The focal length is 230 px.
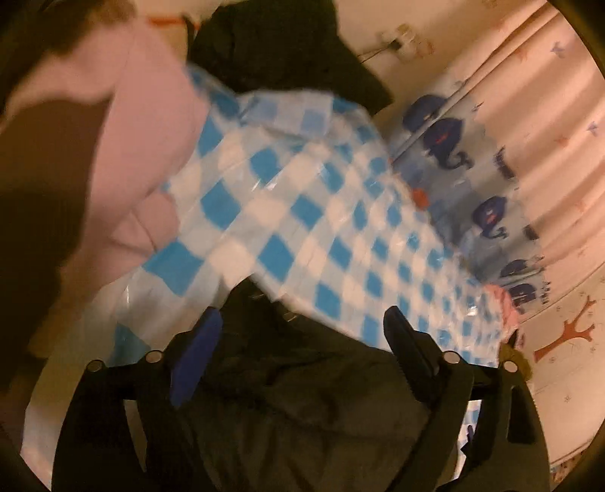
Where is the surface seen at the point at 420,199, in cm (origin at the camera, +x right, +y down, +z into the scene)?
(51.1, -20.1, 88.0)

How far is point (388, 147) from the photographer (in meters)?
0.74

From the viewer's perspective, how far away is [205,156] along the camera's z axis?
0.770 feet

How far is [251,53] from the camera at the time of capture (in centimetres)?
31.0

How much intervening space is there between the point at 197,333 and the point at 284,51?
500 millimetres

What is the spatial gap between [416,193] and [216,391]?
3.218 ft

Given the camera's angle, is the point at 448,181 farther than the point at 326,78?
Yes

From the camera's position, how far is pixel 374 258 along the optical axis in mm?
508

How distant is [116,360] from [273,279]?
0.21 m

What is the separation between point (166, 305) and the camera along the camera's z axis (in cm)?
17.5

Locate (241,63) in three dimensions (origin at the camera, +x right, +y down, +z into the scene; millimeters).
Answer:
(-104, -329, 312)

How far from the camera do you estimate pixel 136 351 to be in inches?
5.27

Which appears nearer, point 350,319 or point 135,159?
point 135,159

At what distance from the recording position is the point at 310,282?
354 mm

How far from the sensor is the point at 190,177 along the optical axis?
21.8cm

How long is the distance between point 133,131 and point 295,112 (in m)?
0.41

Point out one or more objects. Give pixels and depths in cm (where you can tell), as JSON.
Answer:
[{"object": "dark garment", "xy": [302, 385]}, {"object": "pink garment", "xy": [125, 151], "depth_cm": 6.9}]

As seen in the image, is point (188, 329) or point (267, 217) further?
point (267, 217)
